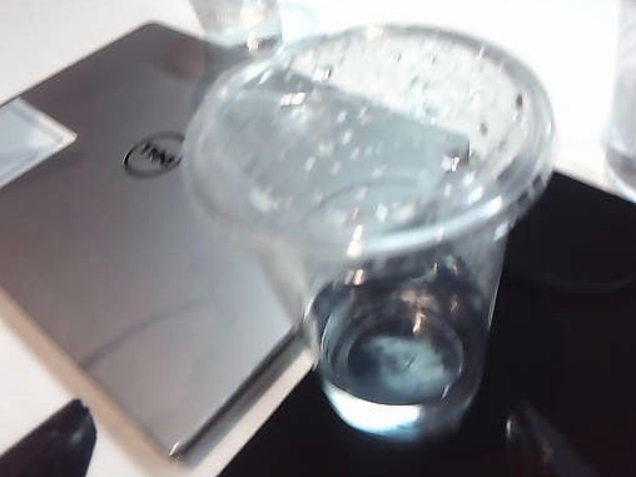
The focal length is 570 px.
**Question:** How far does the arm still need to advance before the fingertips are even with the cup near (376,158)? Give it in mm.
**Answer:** About 60 mm along the axis.

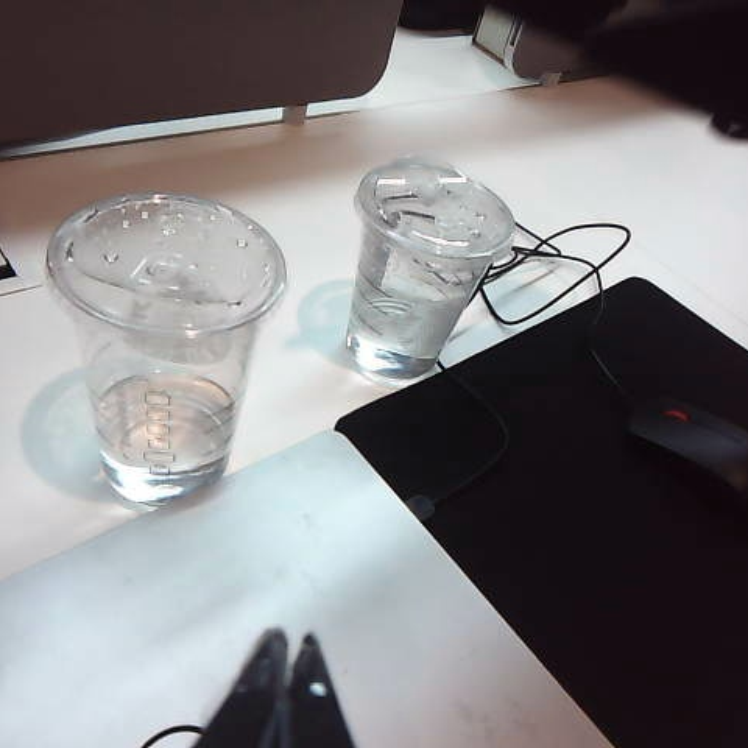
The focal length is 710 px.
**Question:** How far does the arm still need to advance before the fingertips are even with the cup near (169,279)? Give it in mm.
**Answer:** About 211 mm along the axis.

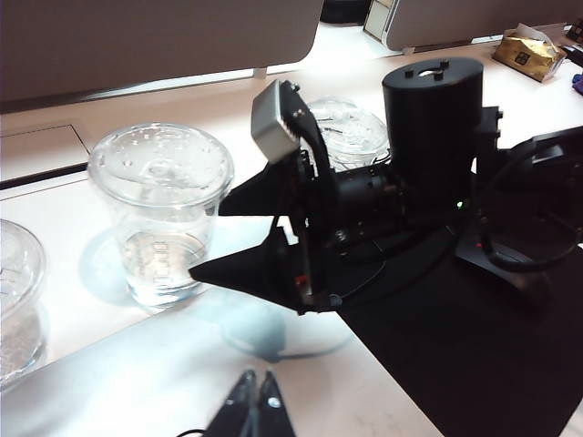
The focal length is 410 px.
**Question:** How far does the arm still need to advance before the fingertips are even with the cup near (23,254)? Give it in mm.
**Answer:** About 146 mm along the axis.

